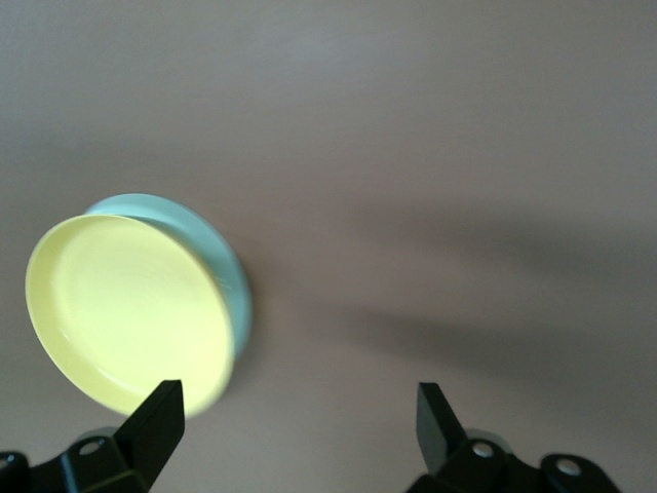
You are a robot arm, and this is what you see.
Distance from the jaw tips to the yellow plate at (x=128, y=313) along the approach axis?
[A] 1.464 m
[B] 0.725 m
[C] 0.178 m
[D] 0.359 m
C
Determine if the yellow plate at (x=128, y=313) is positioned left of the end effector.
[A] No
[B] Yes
B
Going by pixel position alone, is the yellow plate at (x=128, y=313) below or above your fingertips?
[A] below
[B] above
B
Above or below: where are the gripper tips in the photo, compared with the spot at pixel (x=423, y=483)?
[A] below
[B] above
B
